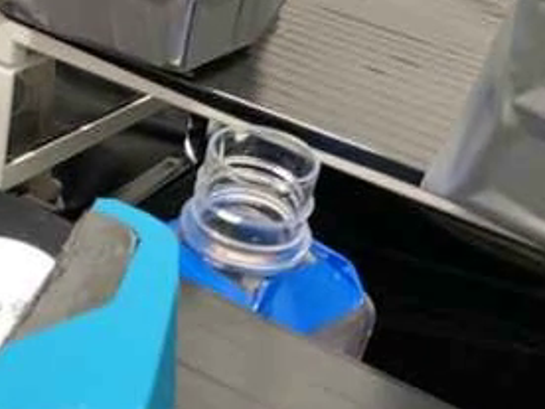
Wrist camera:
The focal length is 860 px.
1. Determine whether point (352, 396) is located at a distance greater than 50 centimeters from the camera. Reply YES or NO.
NO.
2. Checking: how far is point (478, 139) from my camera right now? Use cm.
The depth is 28.6 centimeters.
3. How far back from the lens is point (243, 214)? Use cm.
Roughly 25.5 centimeters from the viewpoint.
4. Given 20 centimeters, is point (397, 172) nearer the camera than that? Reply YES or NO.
NO.
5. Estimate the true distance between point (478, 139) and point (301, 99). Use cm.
That's roughly 10.0 centimeters.
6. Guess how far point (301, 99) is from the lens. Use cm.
Estimated at 36.6 centimeters.
